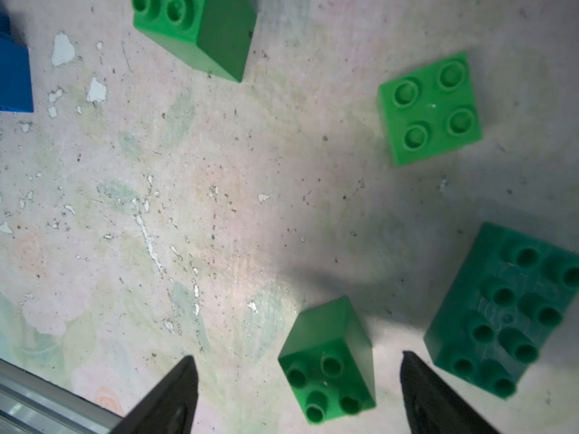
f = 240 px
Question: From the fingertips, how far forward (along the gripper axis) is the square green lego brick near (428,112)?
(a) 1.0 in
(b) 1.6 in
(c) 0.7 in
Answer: b

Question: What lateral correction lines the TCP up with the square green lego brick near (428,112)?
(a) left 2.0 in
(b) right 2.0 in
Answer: b

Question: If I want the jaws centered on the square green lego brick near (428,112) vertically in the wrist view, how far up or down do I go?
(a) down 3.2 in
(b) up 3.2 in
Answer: b

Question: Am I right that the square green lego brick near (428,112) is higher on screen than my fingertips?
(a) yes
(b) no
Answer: a

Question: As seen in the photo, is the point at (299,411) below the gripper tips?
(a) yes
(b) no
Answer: a

